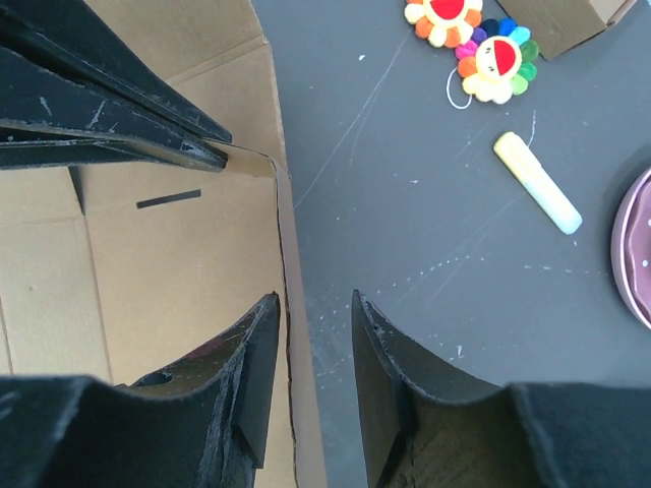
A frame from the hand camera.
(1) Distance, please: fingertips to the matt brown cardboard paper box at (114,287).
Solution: Distance is 18.2 cm.
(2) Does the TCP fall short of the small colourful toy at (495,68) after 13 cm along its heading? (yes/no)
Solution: Yes
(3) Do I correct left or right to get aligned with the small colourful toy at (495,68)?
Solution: right
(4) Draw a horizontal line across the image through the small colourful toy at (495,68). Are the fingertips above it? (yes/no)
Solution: No.
